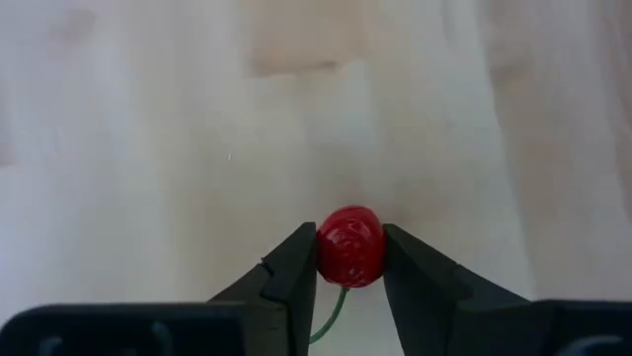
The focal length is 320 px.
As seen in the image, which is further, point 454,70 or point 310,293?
point 454,70

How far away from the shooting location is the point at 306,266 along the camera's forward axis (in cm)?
7.7

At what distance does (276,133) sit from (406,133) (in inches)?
1.92

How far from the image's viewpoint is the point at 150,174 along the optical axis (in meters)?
0.116

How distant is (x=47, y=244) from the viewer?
115 millimetres

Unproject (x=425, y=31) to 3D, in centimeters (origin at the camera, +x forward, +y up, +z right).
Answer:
(12.3, 5.8, 4.1)

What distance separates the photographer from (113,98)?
115 millimetres

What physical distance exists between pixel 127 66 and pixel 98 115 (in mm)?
21

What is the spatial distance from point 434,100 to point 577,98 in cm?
5.8

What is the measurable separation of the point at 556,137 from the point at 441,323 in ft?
0.343

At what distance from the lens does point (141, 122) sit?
11.6 cm

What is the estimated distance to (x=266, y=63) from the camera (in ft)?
0.388

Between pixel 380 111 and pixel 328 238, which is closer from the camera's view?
pixel 328 238

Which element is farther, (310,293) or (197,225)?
(197,225)

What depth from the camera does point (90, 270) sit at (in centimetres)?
11.7

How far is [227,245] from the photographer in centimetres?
11.7

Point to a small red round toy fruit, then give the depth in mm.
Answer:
[350, 245], 92 mm

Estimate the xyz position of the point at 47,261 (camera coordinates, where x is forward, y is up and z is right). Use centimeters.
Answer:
(11.6, -2.9, -9.9)
